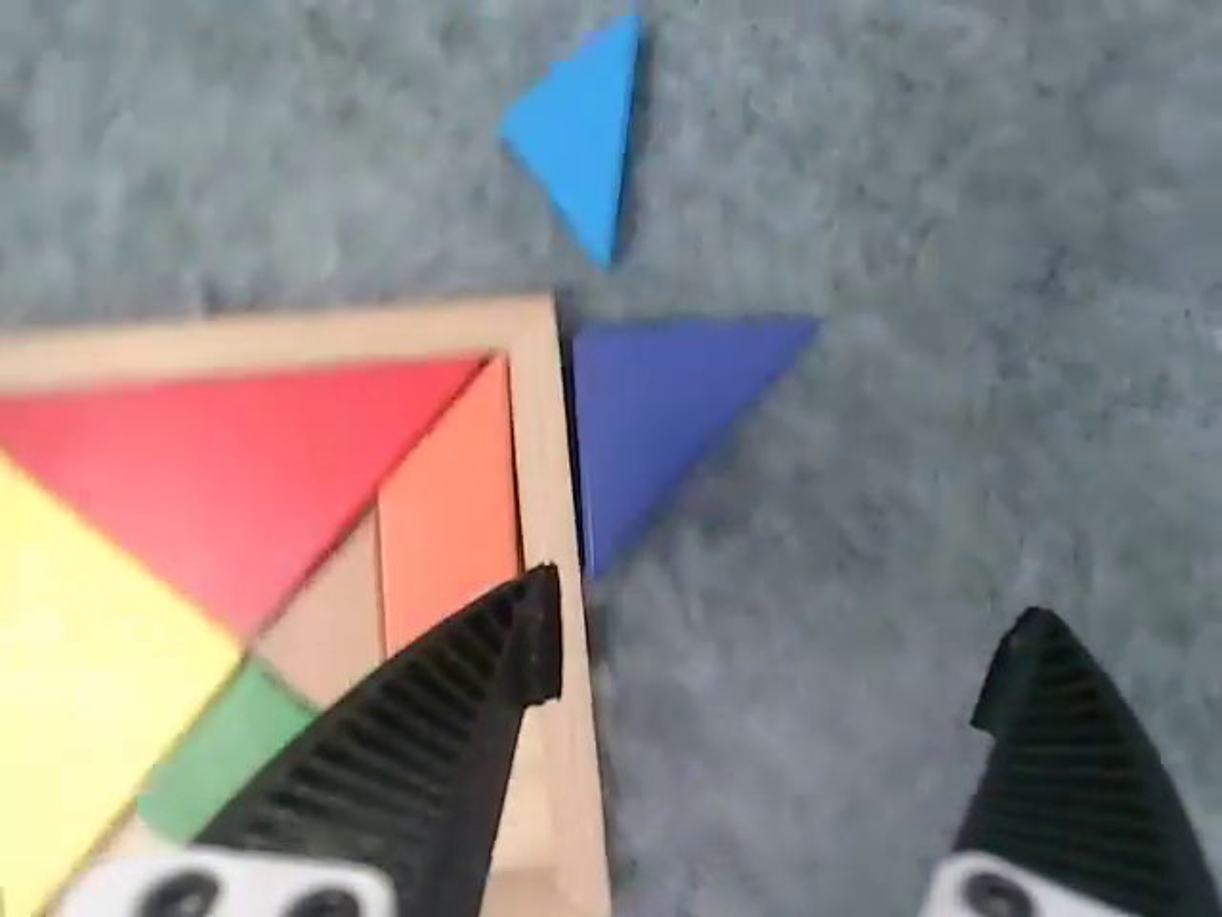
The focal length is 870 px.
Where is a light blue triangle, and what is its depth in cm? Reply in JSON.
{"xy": [583, 128], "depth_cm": 16.3}
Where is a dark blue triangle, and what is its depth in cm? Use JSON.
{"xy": [659, 400], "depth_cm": 16.5}
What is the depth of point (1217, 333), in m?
0.184
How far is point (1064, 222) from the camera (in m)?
0.180
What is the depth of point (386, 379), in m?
0.160
